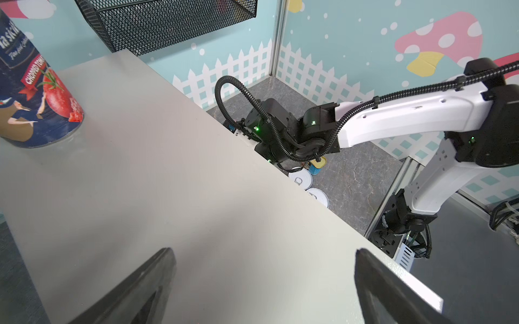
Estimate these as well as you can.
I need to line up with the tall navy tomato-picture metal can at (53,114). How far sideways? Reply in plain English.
22.3 cm left, approximately.
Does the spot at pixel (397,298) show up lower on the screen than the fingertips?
Yes.
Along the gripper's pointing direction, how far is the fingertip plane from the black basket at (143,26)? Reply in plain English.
The black basket at (143,26): 34.2 cm.
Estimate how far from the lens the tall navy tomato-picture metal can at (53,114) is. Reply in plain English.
19.4 cm, roughly.
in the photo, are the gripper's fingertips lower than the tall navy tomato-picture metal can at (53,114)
Yes.
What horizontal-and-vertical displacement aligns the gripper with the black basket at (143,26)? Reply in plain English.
Go 21.7 cm left and 13.9 cm up.
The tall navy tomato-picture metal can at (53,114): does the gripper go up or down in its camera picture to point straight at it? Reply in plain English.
Looks like up.
